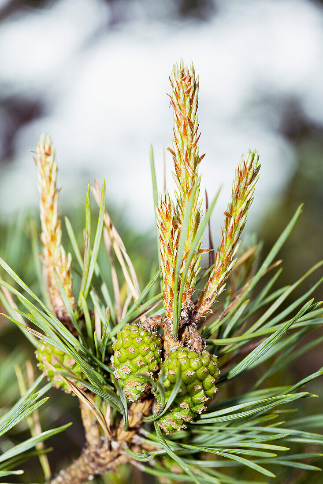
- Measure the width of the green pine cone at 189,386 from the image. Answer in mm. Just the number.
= 18
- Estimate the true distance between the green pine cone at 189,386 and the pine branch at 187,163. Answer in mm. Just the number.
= 81
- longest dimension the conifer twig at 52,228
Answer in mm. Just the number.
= 79
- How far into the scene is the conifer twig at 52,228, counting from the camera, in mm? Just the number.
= 193
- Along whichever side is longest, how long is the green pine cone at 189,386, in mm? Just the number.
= 31
